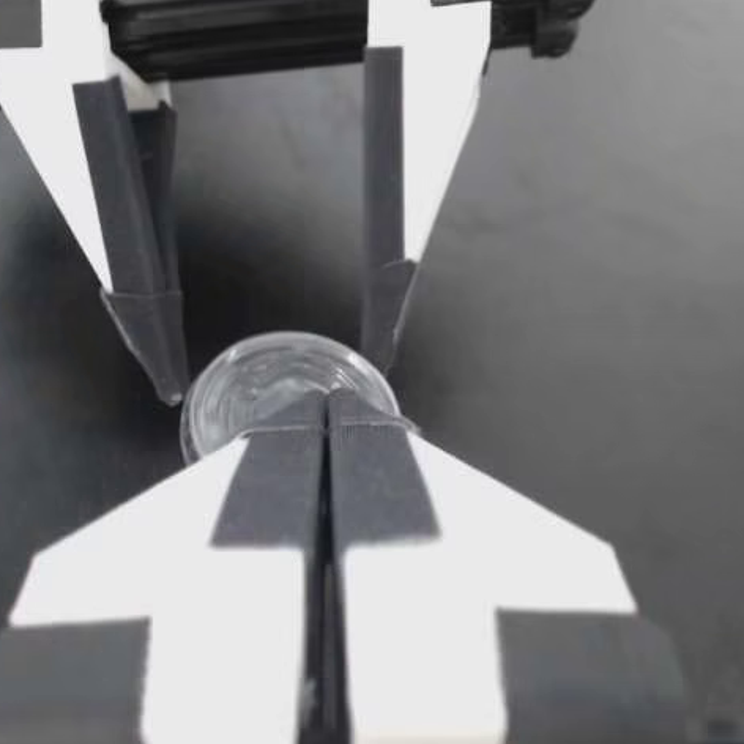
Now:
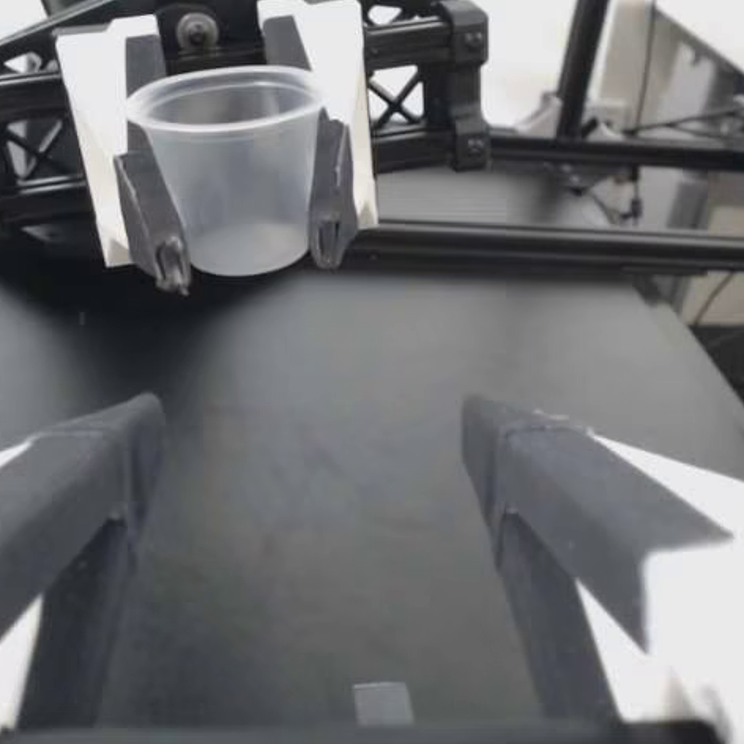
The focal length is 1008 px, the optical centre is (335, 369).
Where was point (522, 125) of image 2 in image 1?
out of view
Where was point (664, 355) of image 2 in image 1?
out of view
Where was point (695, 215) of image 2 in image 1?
out of view
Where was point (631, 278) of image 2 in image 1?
out of view
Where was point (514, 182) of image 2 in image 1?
out of view
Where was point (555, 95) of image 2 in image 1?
out of view
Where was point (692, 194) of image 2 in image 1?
out of view
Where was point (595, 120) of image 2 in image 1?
out of view
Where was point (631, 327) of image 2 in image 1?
out of view
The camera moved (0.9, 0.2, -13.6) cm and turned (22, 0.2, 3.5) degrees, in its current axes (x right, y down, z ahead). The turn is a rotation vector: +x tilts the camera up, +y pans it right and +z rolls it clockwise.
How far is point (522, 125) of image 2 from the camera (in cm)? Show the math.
In image 1: out of view, so can't triangulate
Estimated depth ≈ 77.9 cm
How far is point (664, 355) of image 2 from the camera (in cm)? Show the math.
In image 1: out of view, so can't triangulate
Estimated depth ≈ 54.4 cm
